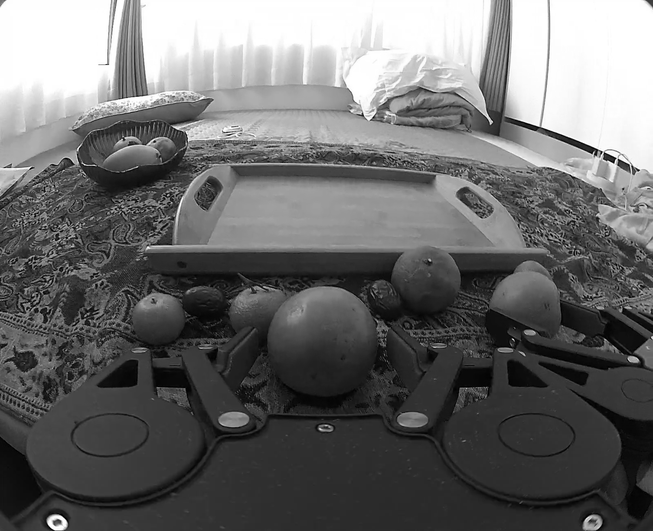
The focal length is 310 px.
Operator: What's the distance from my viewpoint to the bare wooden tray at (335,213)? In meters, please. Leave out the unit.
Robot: 0.339
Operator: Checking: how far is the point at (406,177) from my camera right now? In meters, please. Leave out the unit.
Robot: 0.460
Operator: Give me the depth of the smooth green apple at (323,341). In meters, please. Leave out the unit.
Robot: 0.126
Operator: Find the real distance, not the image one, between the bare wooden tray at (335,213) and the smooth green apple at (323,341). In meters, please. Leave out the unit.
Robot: 0.230
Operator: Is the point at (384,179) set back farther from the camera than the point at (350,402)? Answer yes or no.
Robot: Yes
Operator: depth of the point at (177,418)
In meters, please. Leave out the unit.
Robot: 0.056
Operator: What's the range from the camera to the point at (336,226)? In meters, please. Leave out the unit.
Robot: 0.313
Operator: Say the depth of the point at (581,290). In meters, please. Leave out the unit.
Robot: 0.237
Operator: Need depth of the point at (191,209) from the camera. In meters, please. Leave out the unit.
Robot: 0.272
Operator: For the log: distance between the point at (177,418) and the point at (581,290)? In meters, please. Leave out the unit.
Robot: 0.357
